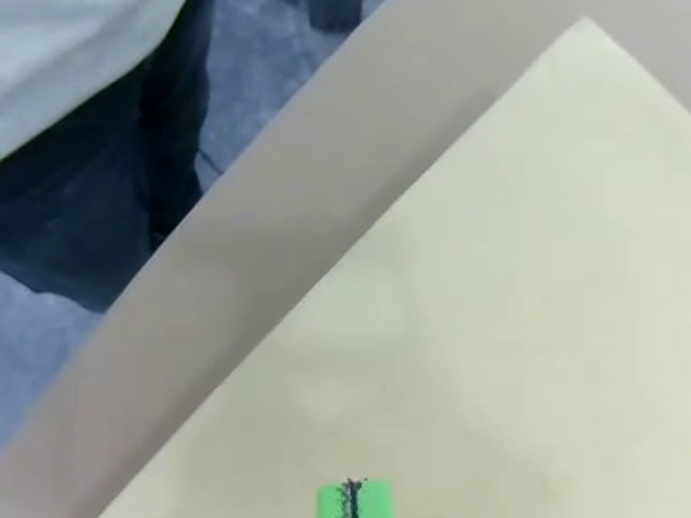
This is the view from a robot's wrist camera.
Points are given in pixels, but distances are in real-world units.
**Question:** If I drew a straight line from pixel (81, 193) to pixel (266, 27), how long would it be?
**Answer:** about 0.971 m

**Question:** Which sits further from the lens, pixel (566, 358) or pixel (266, 27)?
**Answer:** pixel (266, 27)

**Question:** Am I right that pixel (581, 176) is closer to the camera than pixel (81, 193), or not? Answer yes or no.
**Answer:** yes

